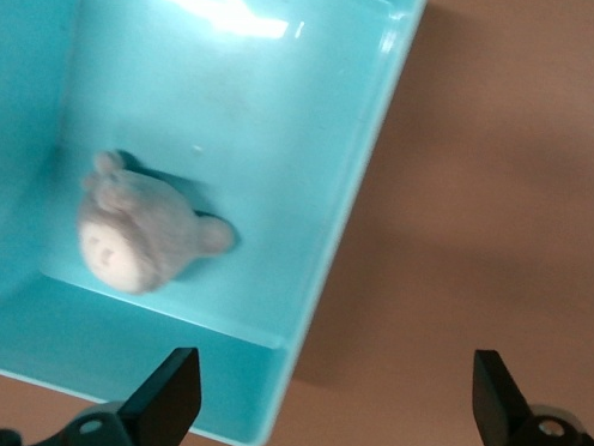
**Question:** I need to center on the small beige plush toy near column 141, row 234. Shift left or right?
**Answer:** Left

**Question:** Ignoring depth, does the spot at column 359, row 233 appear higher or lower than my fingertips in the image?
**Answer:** Higher

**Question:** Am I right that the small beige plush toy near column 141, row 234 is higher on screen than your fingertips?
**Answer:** Yes

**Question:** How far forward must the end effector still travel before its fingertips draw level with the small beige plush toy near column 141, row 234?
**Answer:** Roughly 14.3 centimetres

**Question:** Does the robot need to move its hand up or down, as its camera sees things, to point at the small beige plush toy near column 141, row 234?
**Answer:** Up

